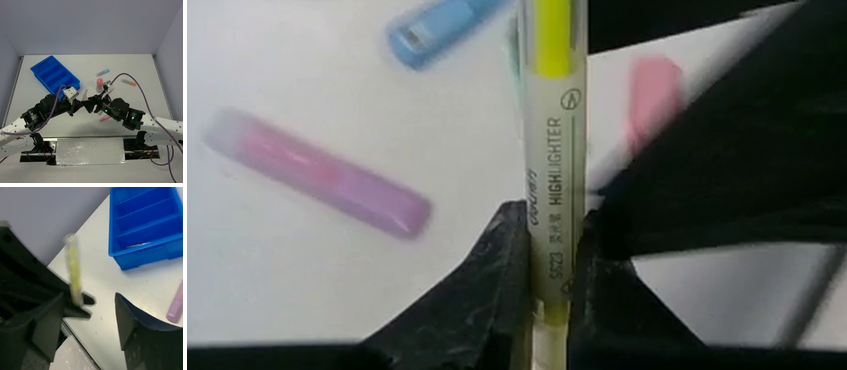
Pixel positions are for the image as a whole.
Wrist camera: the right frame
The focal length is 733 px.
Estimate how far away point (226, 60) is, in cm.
39.0
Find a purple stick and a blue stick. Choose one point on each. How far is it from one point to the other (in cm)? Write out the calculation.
Purple stick: pixel (317, 175), depth ≈ 36.2 cm
Blue stick: pixel (448, 15), depth ≈ 40.4 cm
Difference in the image plane ≈ 10.4 cm
Depth difference = 40.4 - 36.2 = 4.2 cm
Total distance = √(difference in the image plane² + depth difference²) = √(10.4² + 4.2²) = 11.2 cm
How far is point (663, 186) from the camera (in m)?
0.103
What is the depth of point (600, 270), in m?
0.106
